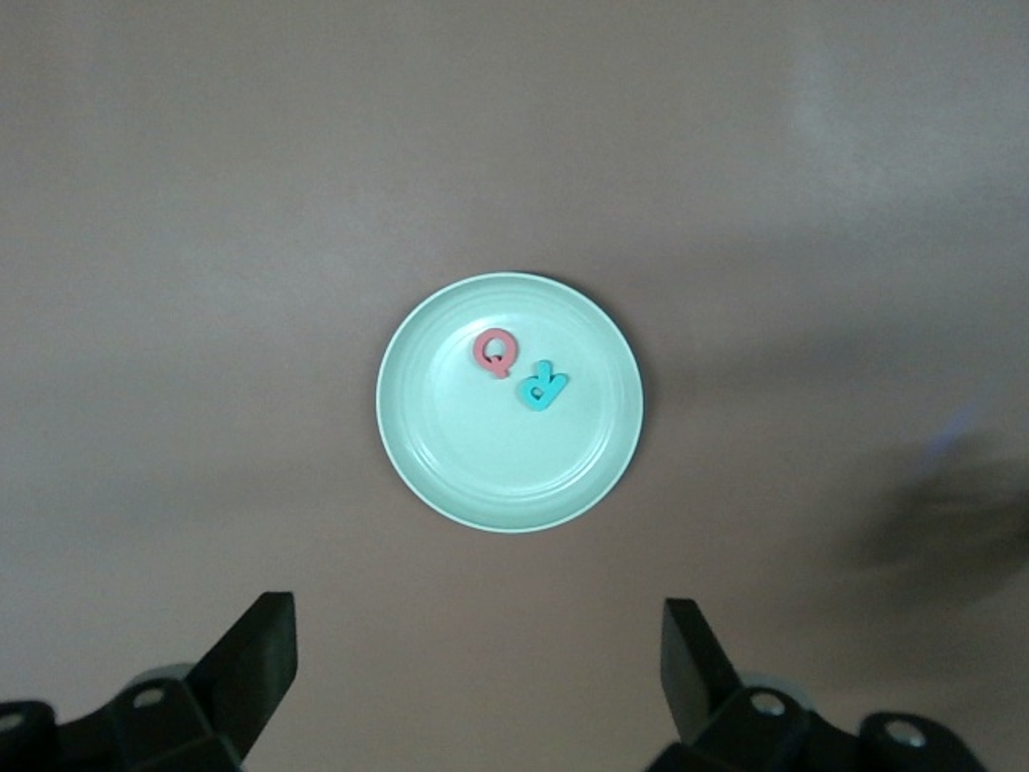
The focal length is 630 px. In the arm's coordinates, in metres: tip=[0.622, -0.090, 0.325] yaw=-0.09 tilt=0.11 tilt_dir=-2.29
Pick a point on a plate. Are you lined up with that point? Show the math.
Plate: at (508, 394)
Going straight down, the gripper lands at: (532, 401)
Offset right in the image ≈ -0.018 m
Offset up in the image ≈ 0.003 m
Image right, in the arm's axes = (cos(yaw), sin(yaw)) = (cos(-0.09), sin(-0.09)) = (0.996, -0.090)
Image up, in the arm's axes = (-sin(yaw), cos(yaw)) = (0.090, 0.996)
Move = offset right × image right + offset up × image up = -0.018 × (0.996, -0.090) + 0.003 × (0.090, 0.996) = (-0.018, 0.005) m
Target = tip + move = (0.622, -0.090) + (-0.018, 0.005) = (0.604, -0.085) m
Distance to move = √((-0.018)² + 0.005²) = 0.019 m
Lined up (within 0.02 m)? 0.019 < 0.02, so yes
